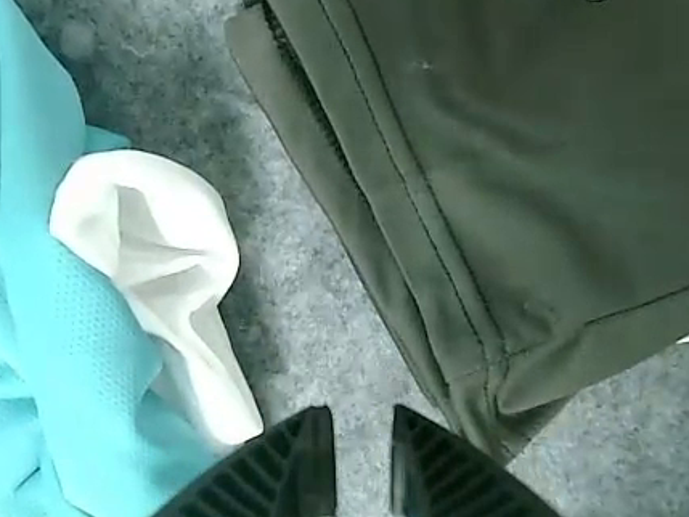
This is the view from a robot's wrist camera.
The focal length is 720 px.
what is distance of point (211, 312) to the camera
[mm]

Around 203 mm

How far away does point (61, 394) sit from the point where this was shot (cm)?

Around 16.1 cm

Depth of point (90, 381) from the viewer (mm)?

Around 161 mm

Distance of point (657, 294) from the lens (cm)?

Around 21.4 cm

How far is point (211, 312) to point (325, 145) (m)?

Around 0.059 m

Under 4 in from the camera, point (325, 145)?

No

